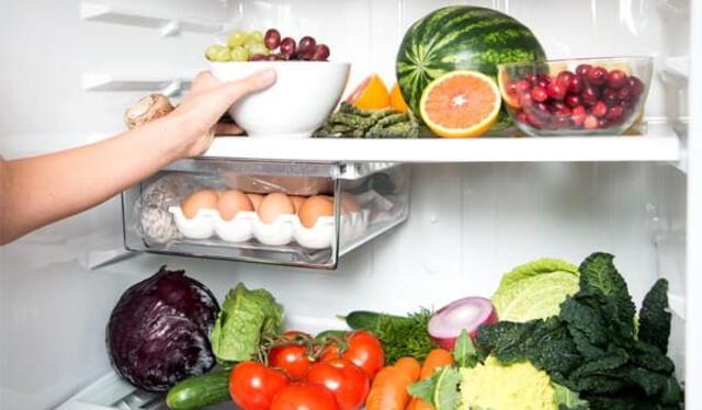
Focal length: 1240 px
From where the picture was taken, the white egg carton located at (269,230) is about 4.9 ft away.
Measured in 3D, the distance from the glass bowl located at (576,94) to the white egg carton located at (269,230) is 1.4 ft.
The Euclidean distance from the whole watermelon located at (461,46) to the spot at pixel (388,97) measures 0.7 ft.
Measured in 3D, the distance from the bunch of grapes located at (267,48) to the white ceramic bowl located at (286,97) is 0.3 ft.
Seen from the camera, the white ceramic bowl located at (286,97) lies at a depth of 4.8 ft.
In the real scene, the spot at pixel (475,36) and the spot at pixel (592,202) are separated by 1.1 ft, point to point.
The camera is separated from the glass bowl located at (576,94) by 4.4 ft.
